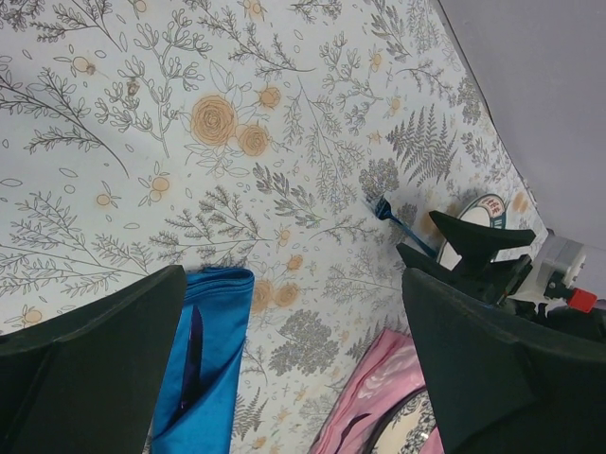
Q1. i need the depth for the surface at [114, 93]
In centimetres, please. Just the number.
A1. 24.8

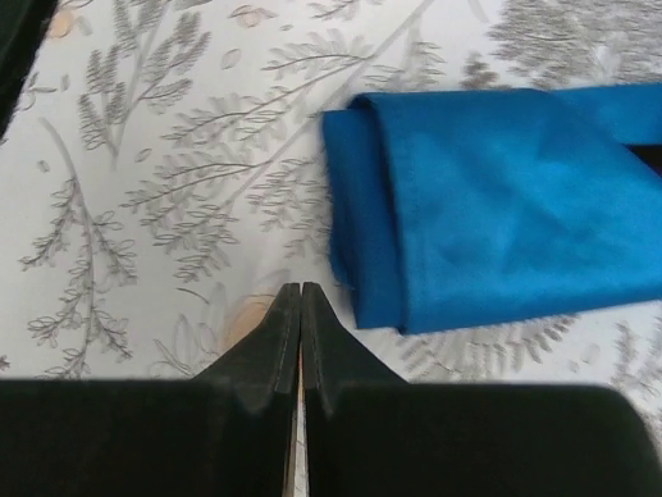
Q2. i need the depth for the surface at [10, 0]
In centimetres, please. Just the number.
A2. 16.5

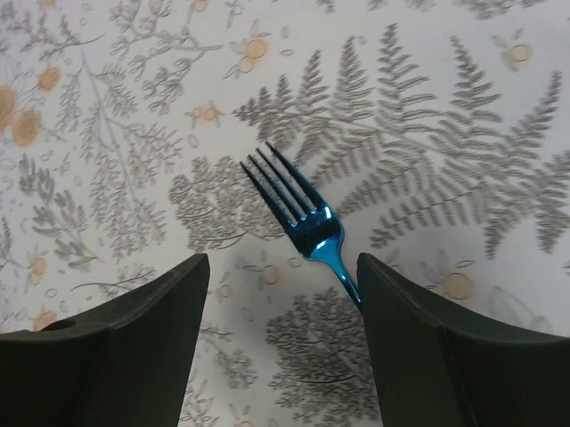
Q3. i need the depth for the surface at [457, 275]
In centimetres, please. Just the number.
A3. 14.0

